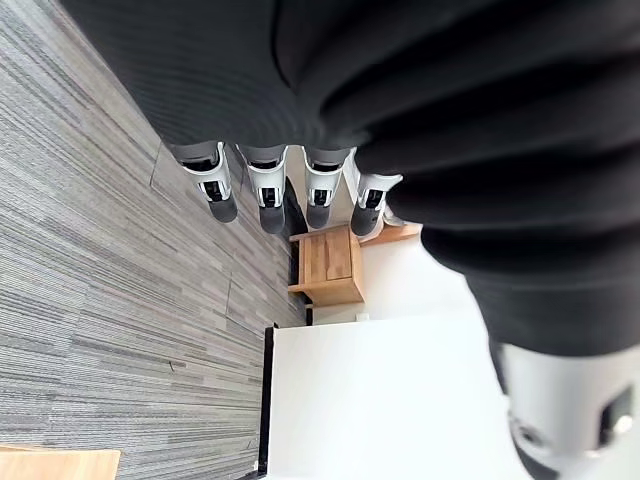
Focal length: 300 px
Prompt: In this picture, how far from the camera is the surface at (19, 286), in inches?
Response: I'd estimate 21.8 inches.

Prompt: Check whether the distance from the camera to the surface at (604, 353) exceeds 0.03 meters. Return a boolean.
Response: true

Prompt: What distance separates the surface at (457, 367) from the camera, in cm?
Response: Looks like 121.5 centimeters.

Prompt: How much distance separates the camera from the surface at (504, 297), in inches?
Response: I'd estimate 2.6 inches.

